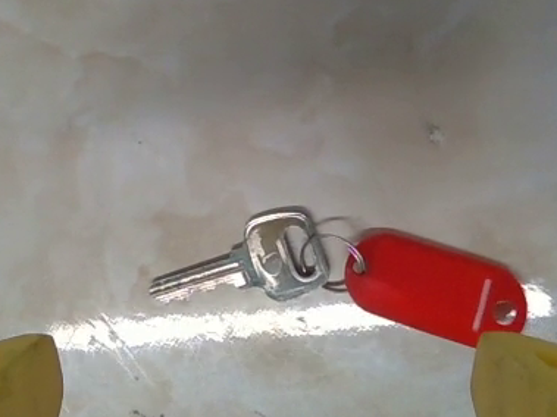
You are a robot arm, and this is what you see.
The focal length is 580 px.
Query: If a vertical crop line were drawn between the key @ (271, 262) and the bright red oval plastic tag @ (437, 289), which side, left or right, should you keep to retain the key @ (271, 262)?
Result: left
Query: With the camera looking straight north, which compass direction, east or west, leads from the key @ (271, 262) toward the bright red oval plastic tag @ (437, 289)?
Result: east
